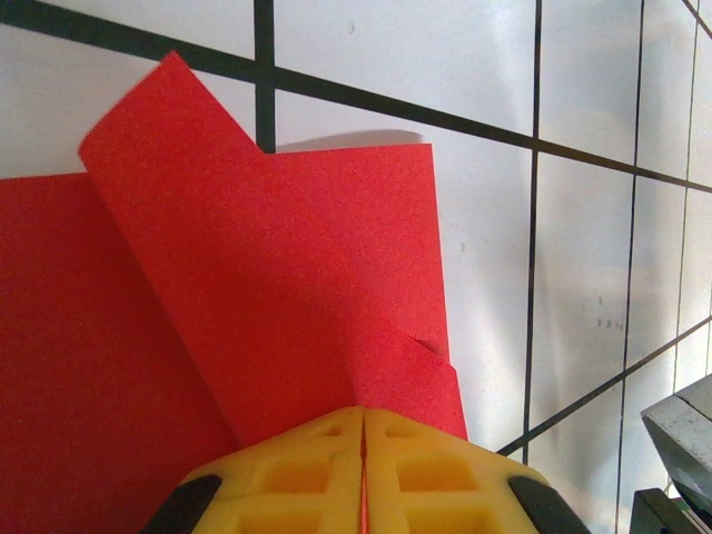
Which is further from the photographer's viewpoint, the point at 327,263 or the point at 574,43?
the point at 574,43

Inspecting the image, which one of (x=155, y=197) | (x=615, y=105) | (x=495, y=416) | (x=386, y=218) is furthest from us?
(x=615, y=105)

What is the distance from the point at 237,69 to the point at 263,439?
0.212ft

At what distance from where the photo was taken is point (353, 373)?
9.0 centimetres

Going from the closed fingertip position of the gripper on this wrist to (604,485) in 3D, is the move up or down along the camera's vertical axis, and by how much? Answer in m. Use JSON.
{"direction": "down", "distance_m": 0.070}

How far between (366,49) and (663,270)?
0.796 feet

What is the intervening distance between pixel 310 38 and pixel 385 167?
0.030 metres

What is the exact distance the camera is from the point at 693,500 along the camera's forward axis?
117 mm

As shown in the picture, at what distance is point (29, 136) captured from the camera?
0.185 ft

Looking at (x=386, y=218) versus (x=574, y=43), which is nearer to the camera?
(x=386, y=218)

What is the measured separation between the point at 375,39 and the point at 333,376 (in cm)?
7.2

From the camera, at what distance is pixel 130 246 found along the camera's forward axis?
0.064m

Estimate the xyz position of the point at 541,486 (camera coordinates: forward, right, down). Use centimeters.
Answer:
(6.2, 2.7, 3.1)

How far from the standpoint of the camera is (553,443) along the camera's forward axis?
167 mm

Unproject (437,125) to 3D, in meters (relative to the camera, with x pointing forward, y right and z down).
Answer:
(0.110, 0.021, -0.036)

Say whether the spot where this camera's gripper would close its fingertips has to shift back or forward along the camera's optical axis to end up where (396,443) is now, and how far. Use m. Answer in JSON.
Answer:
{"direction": "back", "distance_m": 0.020}

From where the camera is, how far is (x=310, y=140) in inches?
3.35

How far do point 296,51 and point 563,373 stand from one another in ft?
0.494

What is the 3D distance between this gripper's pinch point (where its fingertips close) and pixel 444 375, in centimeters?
2.9

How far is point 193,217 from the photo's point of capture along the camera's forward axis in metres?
0.068

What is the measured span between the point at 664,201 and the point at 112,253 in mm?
280

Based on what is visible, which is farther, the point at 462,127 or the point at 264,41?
the point at 462,127

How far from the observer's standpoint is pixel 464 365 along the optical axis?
124 millimetres

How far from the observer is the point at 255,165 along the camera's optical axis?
0.239 feet

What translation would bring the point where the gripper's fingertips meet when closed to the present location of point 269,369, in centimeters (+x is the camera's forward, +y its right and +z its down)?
(-1.5, -1.6, -1.6)

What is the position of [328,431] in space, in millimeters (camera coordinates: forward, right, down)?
(80, -5, 29)

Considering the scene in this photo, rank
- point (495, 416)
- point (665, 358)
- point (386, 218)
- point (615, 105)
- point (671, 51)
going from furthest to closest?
1. point (665, 358)
2. point (671, 51)
3. point (615, 105)
4. point (495, 416)
5. point (386, 218)
